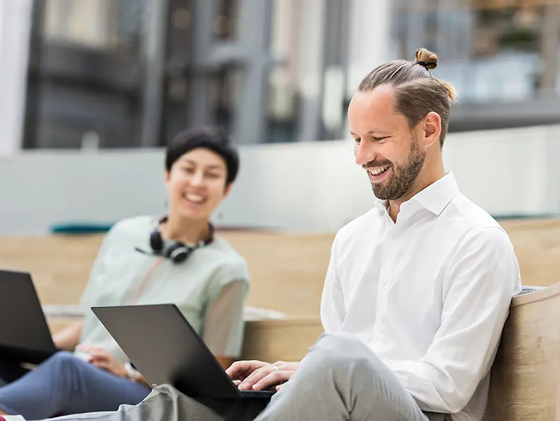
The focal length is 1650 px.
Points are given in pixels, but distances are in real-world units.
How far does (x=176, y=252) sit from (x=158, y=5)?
5.62m

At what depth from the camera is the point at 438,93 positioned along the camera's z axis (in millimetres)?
3412

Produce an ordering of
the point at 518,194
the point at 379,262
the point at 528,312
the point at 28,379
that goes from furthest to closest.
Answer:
the point at 518,194
the point at 28,379
the point at 379,262
the point at 528,312

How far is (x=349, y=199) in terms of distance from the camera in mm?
7414

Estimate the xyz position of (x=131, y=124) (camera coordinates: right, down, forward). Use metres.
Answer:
(-0.95, -0.55, 10.50)

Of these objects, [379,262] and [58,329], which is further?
[58,329]

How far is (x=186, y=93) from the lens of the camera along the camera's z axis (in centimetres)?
1055

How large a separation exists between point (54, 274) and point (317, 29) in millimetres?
2924

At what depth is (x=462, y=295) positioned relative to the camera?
299cm

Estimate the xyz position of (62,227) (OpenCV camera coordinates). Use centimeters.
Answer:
(-103, 8, 784)

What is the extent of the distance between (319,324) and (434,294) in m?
1.67

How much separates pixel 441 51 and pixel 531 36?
0.98m

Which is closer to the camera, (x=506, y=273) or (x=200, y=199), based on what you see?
(x=506, y=273)

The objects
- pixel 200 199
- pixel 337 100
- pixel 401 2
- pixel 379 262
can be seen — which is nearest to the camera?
pixel 379 262

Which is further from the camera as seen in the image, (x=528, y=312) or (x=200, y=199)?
(x=200, y=199)

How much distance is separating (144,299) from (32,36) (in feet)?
18.5

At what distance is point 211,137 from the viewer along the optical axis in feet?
18.0

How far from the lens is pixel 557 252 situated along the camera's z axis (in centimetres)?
572

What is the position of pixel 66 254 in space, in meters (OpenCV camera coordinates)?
(-1.00, 0.20, 7.73)

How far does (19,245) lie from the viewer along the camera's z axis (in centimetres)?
797

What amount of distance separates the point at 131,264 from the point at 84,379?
96cm

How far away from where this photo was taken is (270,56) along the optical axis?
10108 mm

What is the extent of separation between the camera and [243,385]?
314 cm
